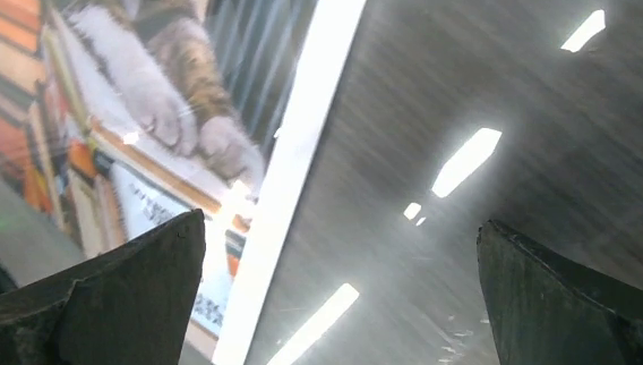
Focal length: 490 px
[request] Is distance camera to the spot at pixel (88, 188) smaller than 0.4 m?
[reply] yes
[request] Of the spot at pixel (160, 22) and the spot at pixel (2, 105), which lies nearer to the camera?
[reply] spot at pixel (160, 22)
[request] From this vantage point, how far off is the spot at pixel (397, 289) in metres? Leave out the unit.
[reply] 0.175
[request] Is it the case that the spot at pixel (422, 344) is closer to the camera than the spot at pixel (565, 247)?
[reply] no
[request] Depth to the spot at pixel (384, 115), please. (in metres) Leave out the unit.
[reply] 0.157
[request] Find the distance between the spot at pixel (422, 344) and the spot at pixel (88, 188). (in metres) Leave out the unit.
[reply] 0.186
